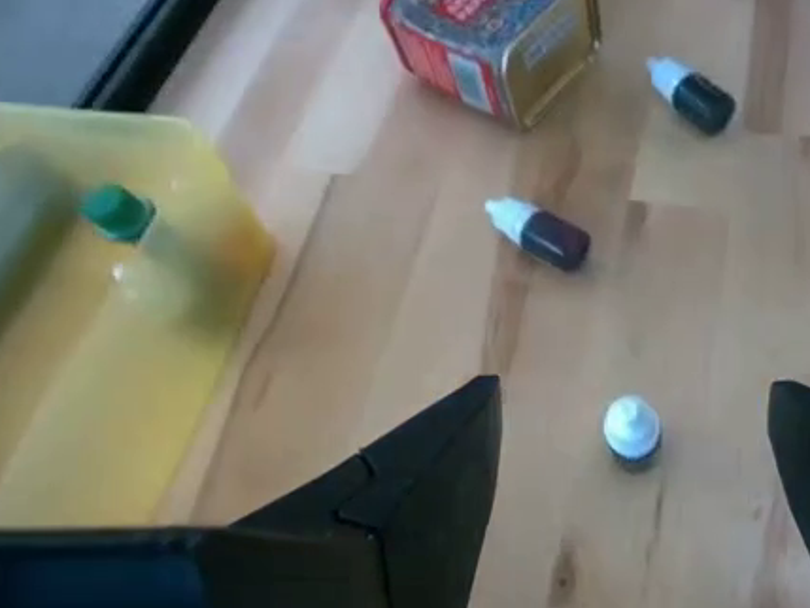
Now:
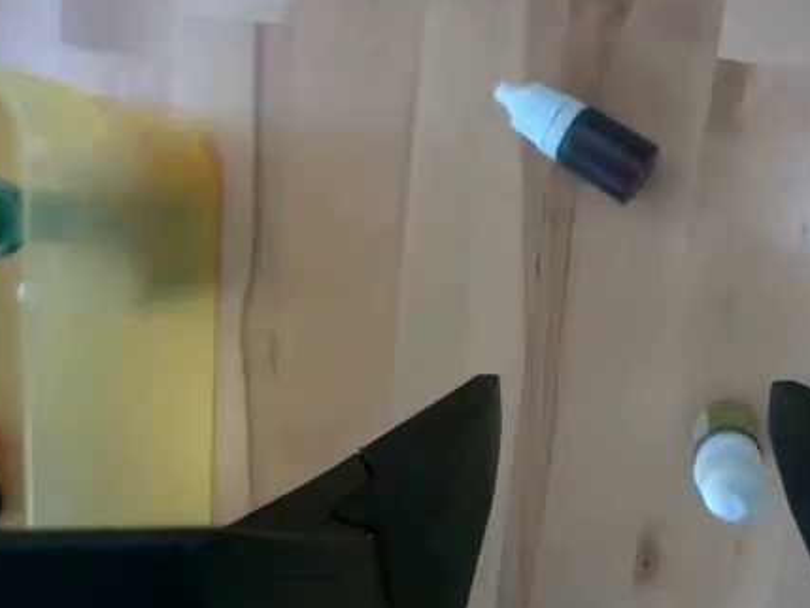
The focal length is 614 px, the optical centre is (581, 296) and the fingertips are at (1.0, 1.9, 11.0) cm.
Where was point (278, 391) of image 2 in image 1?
[253, 425]
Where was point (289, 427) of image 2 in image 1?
[253, 454]
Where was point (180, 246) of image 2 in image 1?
[225, 298]
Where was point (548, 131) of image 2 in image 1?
[516, 222]
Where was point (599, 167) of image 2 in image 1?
[549, 241]
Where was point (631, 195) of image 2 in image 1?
[571, 268]
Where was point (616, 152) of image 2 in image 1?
[561, 232]
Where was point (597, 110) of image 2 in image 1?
[549, 213]
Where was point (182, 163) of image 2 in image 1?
[253, 242]
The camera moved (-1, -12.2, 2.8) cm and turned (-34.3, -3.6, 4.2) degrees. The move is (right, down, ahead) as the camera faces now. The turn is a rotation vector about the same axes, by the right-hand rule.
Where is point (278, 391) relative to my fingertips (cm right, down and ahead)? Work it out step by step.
Same point in image 1: (253, 425)
Lens distortion: small
With the camera's turn undone = (253, 425) rotated by (34.3, 3.6, -4.2) degrees = (284, 69)
Shift in y = 69 - 391 = -322 px
Pixels from centre = 69 - 296 = -227 px
Depth = (focal length × move down - pixels from centre × move ahead) / shift = (614 × (-12.2) - (-227) × 2.8) / (-322) = (-7490.8 - (-635.6)) / (-322) = -6855.2 / (-322) = 21.3 cm
Right of the camera = (x - centre x) × depth / focal length = (278 - 581) × 21.3 / 614 = -10.5 cm
Down from the camera = (y - centre y) × depth / focal length = (391 - 296) × 21.3 / 614 = 3.3 cm
Offset = (right, down, depth) - fingertips = (-10.5, 3.3, 21.3) - (1.0, 1.9, 11.0) = (-11.5, 1.4, 10.3) cm
Between the fingers? no
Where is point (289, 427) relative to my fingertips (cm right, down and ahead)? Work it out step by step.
Same point in image 1: (253, 454)
Lens distortion: small
With the camera's turn undone = (253, 454) rotated by (34.3, 3.6, -4.2) degrees = (295, 98)
Shift in y = 98 - 427 = -329 px
Pixels from centre = 98 - 296 = -198 px
Depth = (focal length × move down - pixels from centre × move ahead) / shift = (614 × (-12.2) - (-198) × 2.8) / (-329) = (-7490.8 - (-554.4)) / (-329) = -6936.4 / (-329) = 21.1 cm
Right of the camera = (x - centre x) × depth / focal length = (289 - 581) × 21.1 / 614 = -10.0 cm
Down from the camera = (y - centre y) × depth / focal length = (427 - 296) × 21.1 / 614 = 4.5 cm
Offset = (right, down, depth) - fingertips = (-10.0, 4.5, 21.1) - (1.0, 1.9, 11.0) = (-11.0, 2.6, 10.1) cm
Between the fingers? no
